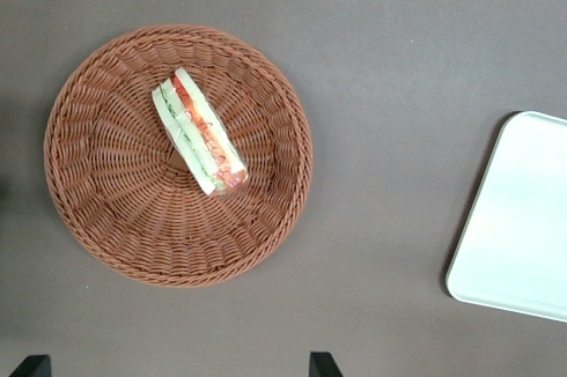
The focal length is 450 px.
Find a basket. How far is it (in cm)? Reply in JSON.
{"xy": [112, 193], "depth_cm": 54.0}
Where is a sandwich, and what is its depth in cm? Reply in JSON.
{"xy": [200, 133], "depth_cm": 44.4}
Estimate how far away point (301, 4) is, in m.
0.516
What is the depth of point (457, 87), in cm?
55.1
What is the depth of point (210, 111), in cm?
45.5
